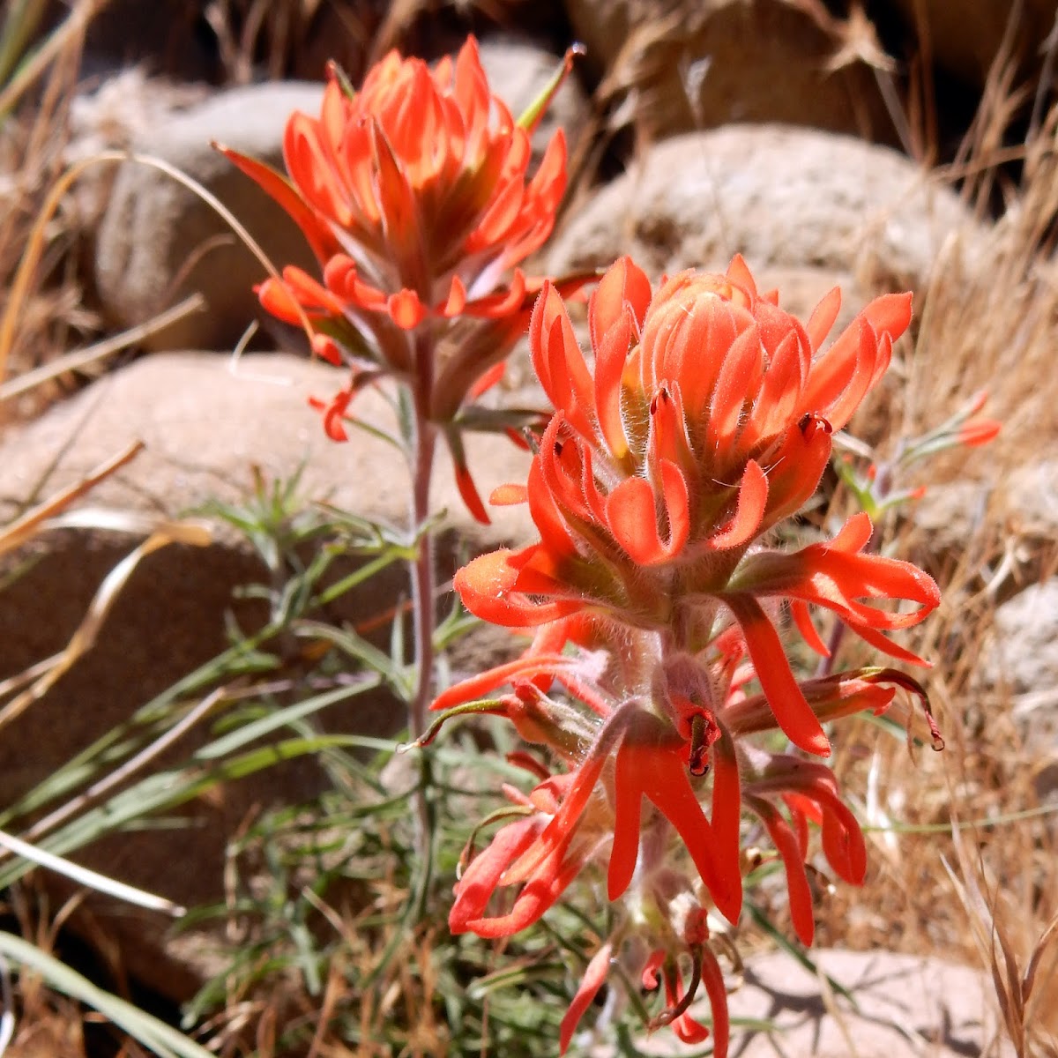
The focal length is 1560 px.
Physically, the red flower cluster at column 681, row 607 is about 10.5 cm in length.
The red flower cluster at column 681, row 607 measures 6.1 cm across.
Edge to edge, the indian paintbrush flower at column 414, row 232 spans 5.6 cm.
